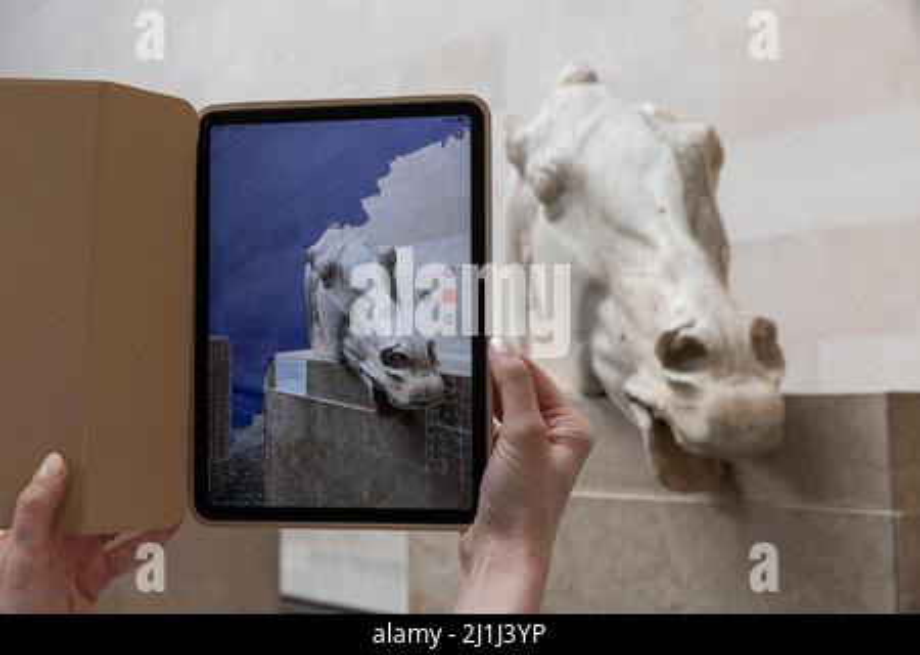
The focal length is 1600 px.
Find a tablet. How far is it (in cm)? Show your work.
Position in the image: (340, 314)
Edge pixels: (332, 522), (348, 101)
Size in pixels = √((348 - 332)² + (522 - 101)²) = 421 px
Physical size ≈ 24.8 cm
Distance = focal length × physical size / size in pixels = 1600 × 24.8 / 421 = 94.3 cm
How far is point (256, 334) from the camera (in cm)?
94.5
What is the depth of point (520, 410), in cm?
91.9
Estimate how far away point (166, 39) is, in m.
1.26
